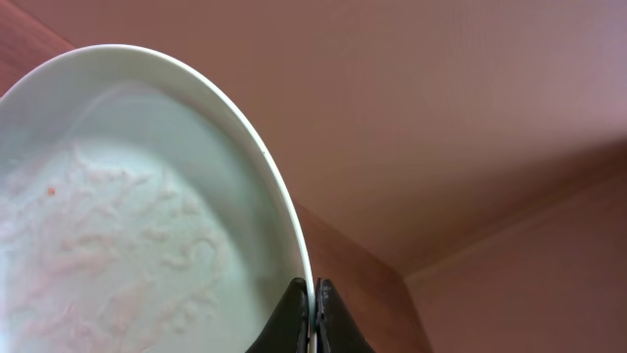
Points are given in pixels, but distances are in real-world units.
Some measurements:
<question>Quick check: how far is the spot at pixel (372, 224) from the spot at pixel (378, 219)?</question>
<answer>20 mm</answer>
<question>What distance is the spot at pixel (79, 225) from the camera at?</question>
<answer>123 mm</answer>
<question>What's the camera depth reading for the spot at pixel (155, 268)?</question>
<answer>118 mm</answer>
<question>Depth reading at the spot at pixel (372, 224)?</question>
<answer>767 mm</answer>
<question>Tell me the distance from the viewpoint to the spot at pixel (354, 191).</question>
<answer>677 mm</answer>
